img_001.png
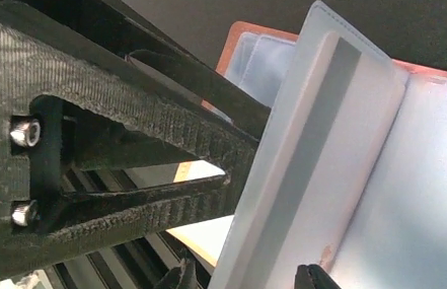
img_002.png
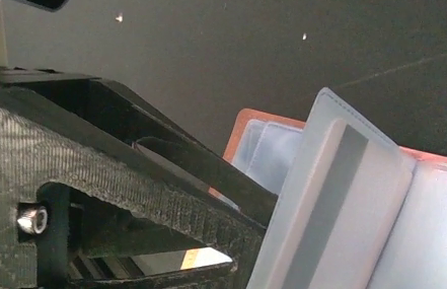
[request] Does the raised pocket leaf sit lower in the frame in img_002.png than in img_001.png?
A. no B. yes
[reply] B.
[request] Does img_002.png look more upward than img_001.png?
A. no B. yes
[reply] B.
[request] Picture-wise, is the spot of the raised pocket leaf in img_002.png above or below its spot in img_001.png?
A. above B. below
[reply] B.
